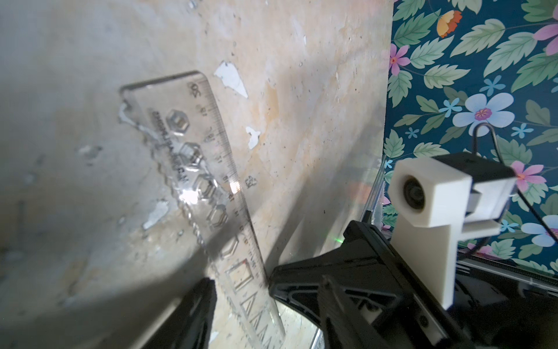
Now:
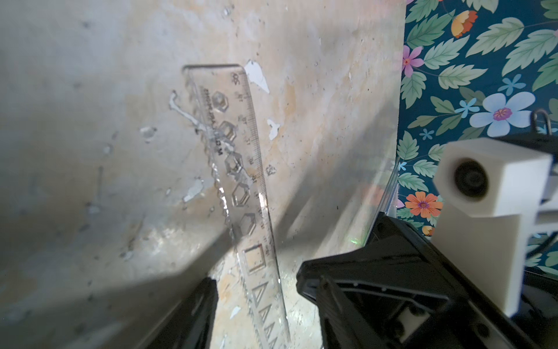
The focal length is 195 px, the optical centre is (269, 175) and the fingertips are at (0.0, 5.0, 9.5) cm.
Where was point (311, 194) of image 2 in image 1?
[296, 201]
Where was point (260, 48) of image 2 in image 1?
[236, 47]
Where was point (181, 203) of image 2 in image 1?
[139, 231]
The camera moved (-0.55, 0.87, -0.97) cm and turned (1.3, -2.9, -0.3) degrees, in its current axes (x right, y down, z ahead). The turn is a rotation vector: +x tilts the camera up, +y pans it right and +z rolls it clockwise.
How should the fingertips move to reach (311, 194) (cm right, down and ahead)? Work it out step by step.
In image 1: (296, 201)
Lens distortion: small
With the camera's turn undone = (296, 201) rotated by (-1.3, 2.9, 0.3) degrees = (306, 206)
Disparity in y = 206 - 194 = 12 px
Pixels from centre = 206 - 175 = 31 px
Depth = (focal length × move down - pixels from centre × move ahead) / disparity = (195 × 0.87 - 31 × (-0.97)) / 12 = (169.65 - (-30.07)) / 12 = 199.72 / 12 = 16.6 cm
Right of the camera = (x - centre x) × depth / focal length = (311 - 269) × 16.6 / 195 = 3.6 cm
Down from the camera = (y - centre y) × depth / focal length = (194 - 175) × 16.6 / 195 = 1.6 cm
From the fingertips = (right, down, depth) - fingertips = (3.6, 1.6, 16.6) - (0.0, 5.0, 9.5) = (3.6, -3.4, 7.1) cm
Between the fingers? no
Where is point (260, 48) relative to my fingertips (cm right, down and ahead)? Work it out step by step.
In image 1: (236, 47)
Lens distortion: small
With the camera's turn undone = (236, 47) rotated by (-1.3, 2.9, 0.3) degrees = (247, 54)
Disparity in x = 247 - 260 = -13 px
Pixels from centre = 247 - 269 = -22 px
Depth = (focal length × move right - pixels from centre × move ahead) / disparity = (195 × (-0.55) - (-22) × (-0.97)) / (-13) = (-107.25 - 21.34) / (-13) = -128.59 / (-13) = 9.9 cm
Right of the camera ≈ -0.4 cm
Down from the camera ≈ -6.0 cm
From the fingertips = (right, down, depth) - fingertips = (-0.4, -6.0, 9.9) - (0.0, 5.0, 9.5) = (-0.4, -11.0, 0.4) cm
Between the fingers? no
